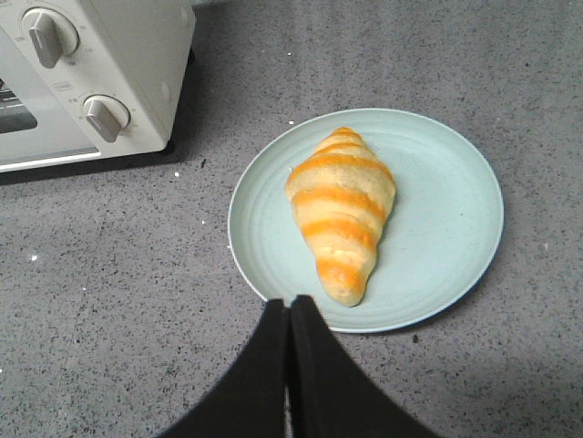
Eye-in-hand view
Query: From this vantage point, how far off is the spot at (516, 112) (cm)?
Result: 39 cm
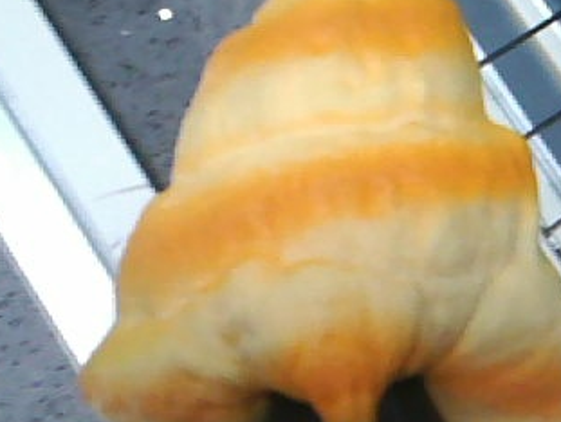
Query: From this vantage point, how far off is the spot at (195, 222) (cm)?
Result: 12 cm
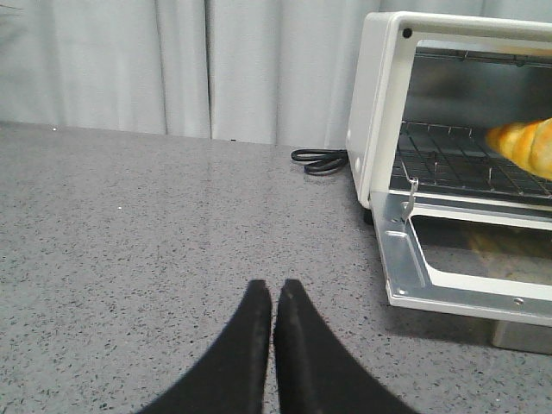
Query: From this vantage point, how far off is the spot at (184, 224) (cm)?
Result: 42 cm
